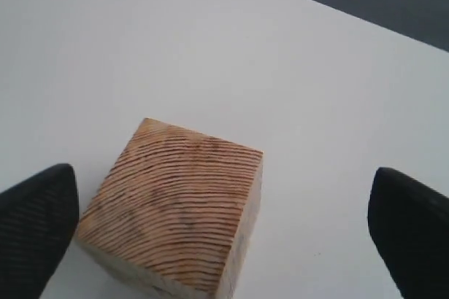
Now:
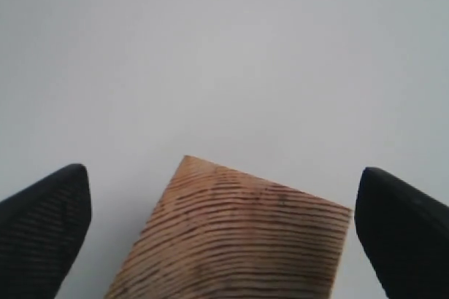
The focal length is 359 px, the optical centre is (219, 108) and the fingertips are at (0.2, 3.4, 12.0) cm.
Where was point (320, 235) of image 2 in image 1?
[240, 168]
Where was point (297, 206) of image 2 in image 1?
[226, 150]
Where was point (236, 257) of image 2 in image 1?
[181, 183]
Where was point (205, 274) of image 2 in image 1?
[159, 195]
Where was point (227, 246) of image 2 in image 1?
[175, 177]
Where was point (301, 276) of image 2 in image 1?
[226, 193]
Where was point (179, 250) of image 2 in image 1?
[140, 180]
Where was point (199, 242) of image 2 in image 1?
[155, 175]
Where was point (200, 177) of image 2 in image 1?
[156, 133]
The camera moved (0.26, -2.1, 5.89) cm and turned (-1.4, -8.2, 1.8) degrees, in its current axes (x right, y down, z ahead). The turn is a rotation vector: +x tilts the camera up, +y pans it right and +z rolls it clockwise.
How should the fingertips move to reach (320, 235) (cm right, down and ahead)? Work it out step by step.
Same point in image 1: (240, 168)
Lens distortion: small
With the camera's turn undone = (240, 168) rotated by (1.4, 8.2, -1.8) degrees = (294, 159)
Shift in y = 159 − 235 = -76 px
Pixels from centre = 159 − 108 = 51 px
Depth = (focal length × move down − pixels from centre × move ahead) ÷ shift = (359 × (-2.1) − 51 × 5.89) ÷ (-76) = (-753.9 − 300.39) ÷ (-76) = -1054.29 ÷ (-76) = 13.9 cm
Right of the camera = (x − centre x) × depth ÷ focal length = (320 − 219) × 13.9 ÷ 359 = 3.9 cm
Down from the camera = (y − centre y) × depth ÷ focal length = (235 − 108) × 13.9 ÷ 359 = 4.9 cm
From the fingertips = (right, down, depth) − fingertips = (3.9, 4.9, 13.9) − (0.2, 3.4, 12.0) = (3.7, 1.5, 1.9) cm
Between the fingers? no
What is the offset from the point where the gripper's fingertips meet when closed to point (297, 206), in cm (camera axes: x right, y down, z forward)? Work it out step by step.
Same point in image 1: (226, 150)
Lens distortion: small
With the camera's turn undone = (226, 150) rotated by (1.4, 8.2, -1.8) degrees = (279, 141)
Shift in y = 141 − 206 = -65 px
Pixels from centre = 141 − 108 = 33 px
Depth = (focal length × move down − pixels from centre × move ahead) ÷ shift = (359 × (-2.1) − 33 × 5.89) ÷ (-65) = (-753.9 − 194.37) ÷ (-65) = -948.27 ÷ (-65) = 14.6 cm
Right of the camera = (x − centre x) × depth ÷ focal length = (297 − 219) × 14.6 ÷ 359 = 3.2 cm
Down from the camera = (y − centre y) × depth ÷ focal length = (206 − 108) × 14.6 ÷ 359 = 4.0 cm
From the fingertips = (right, down, depth) − fingertips = (3.2, 4.0, 14.6) − (0.2, 3.4, 12.0) = (3.0, 0.6, 2.6) cm
Between the fingers? no
